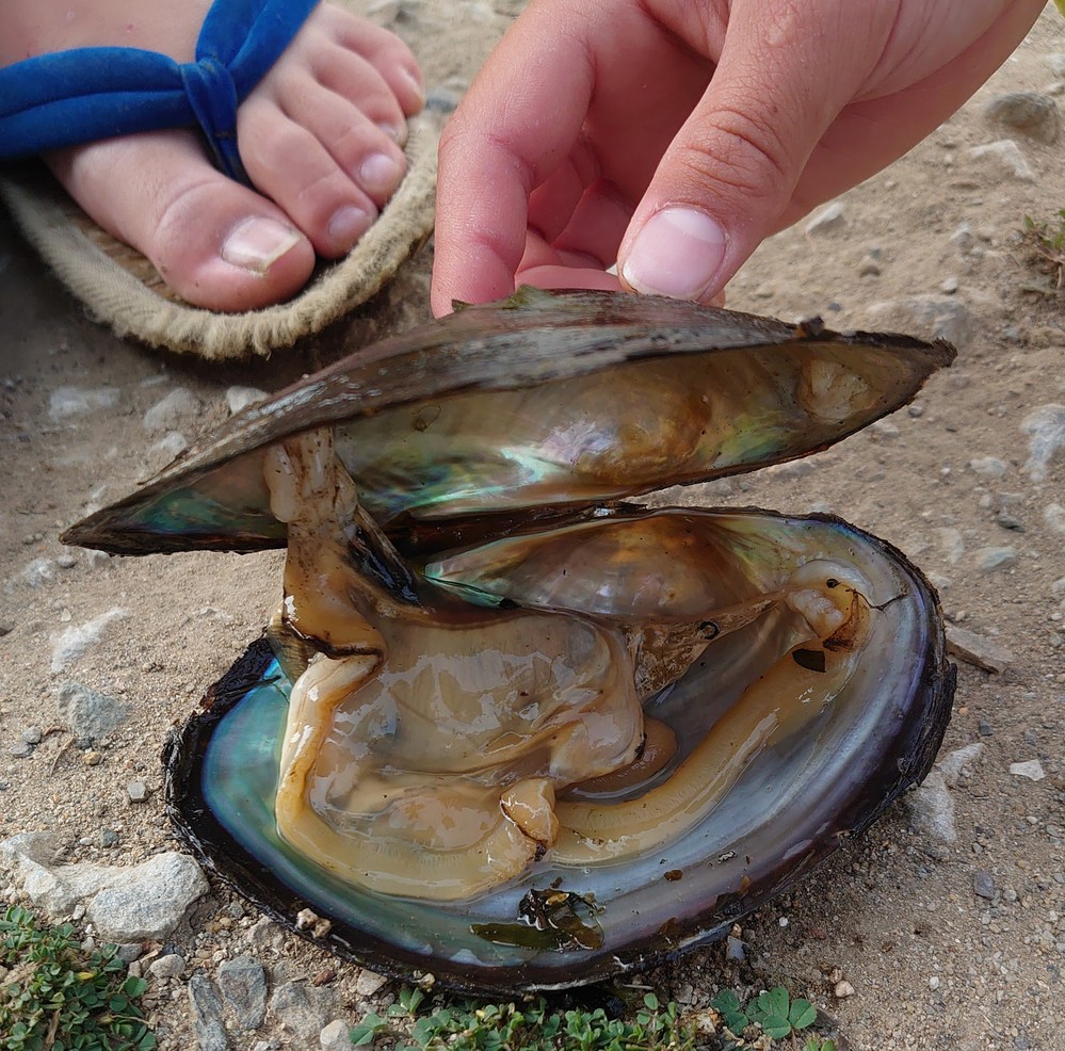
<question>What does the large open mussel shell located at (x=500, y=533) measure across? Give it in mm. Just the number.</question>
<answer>134</answer>
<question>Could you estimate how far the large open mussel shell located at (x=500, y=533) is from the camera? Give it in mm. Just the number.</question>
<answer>249</answer>
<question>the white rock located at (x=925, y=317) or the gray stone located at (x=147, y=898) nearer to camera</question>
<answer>gray stone</answer>
